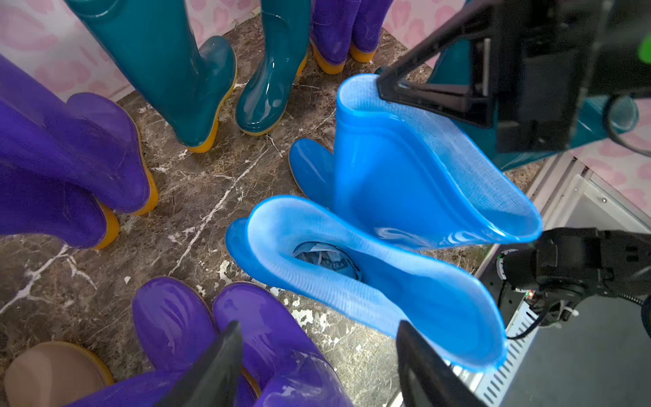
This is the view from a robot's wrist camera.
Name the object, the bright blue rain boot located at <408, 180> or the teal boot located at <184, 78>, that is farther from the gripper's fingertips. Answer in JSON.
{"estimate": "teal boot"}
Judging by the photo, is the teal boot located at <184, 78> more to the left or more to the right than the purple rain boot located at <290, 359>? Answer in JSON.
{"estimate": "left"}
With respect to the purple rain boot located at <290, 359>, does the bright blue rain boot located at <408, 180> appear down or up in the frame? Answer in JSON.
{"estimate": "up"}
